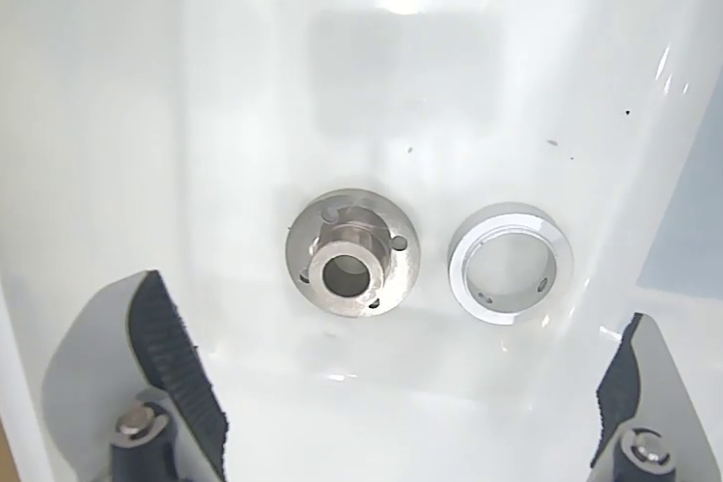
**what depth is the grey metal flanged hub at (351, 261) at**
18.2 centimetres

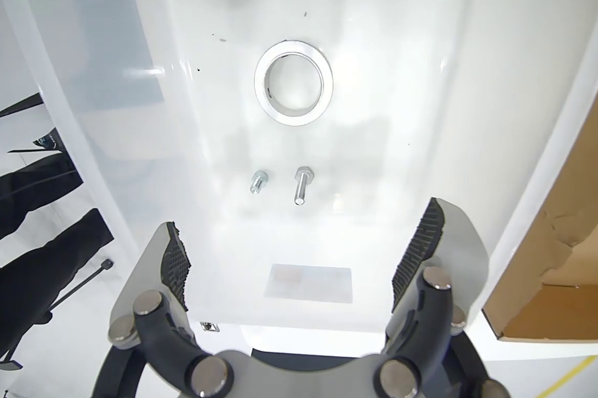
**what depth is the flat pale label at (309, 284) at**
17.8 centimetres

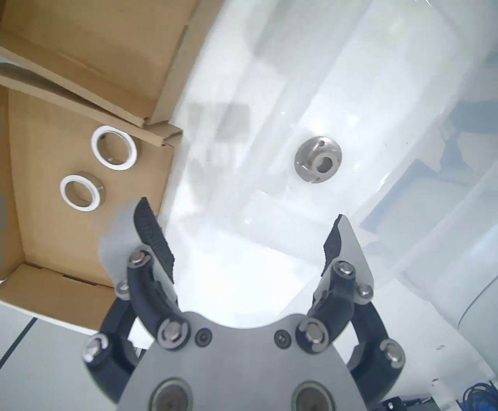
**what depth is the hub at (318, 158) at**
20.6 centimetres

